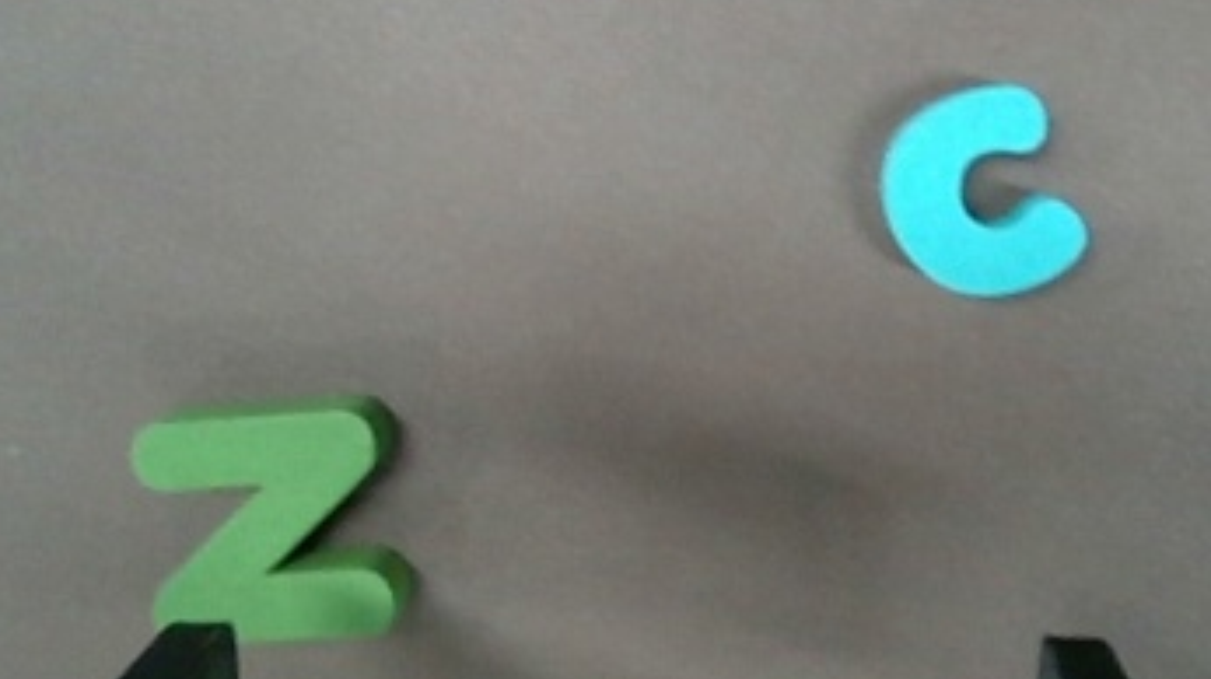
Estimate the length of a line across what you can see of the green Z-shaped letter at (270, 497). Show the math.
Physical span ≈ 3.0 cm
Edges: (263, 408), (283, 638)
Span in pixels = √((283 − 263)² + (638 − 408)²) = 231 px
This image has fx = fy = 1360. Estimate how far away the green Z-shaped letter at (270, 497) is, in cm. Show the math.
Depth = focal length × physical span / span in pixels = 1360 × 3.0 / 231 = 17.7 cm
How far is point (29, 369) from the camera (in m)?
0.18
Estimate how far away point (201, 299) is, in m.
0.18
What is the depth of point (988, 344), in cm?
17.2
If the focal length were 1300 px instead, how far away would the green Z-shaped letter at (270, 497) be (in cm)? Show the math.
Depth = focal length × physical span / span in pixels = 1300 × 3.0 / 231 = 16.9 cm
